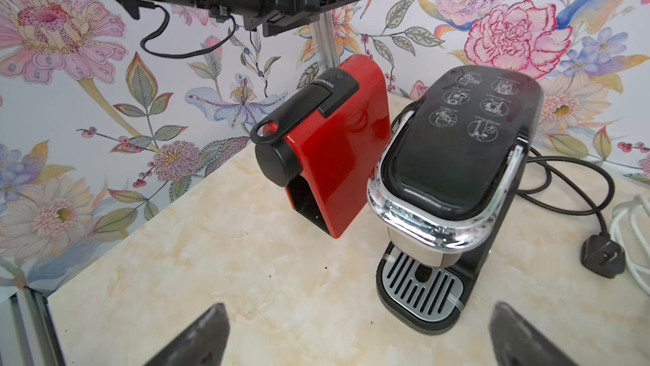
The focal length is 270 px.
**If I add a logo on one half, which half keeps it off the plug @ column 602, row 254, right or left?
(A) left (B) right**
A

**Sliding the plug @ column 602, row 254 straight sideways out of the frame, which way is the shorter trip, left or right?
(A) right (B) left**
A

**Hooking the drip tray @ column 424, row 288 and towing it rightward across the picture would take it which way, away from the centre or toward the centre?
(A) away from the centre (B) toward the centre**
A

